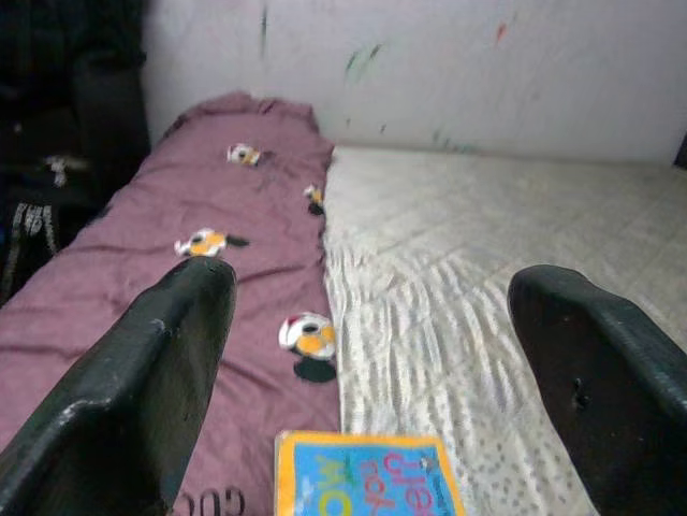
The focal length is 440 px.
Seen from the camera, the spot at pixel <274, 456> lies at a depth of 433 millimetres.
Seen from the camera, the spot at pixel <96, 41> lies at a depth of 980 millimetres.
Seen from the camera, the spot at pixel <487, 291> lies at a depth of 757 millimetres.
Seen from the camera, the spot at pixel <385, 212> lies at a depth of 1016 millimetres.
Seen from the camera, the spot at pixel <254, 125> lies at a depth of 1272 millimetres.
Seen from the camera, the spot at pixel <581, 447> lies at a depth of 74 millimetres.
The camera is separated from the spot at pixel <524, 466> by 472 millimetres.
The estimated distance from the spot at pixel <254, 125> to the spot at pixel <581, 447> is 1302 millimetres.
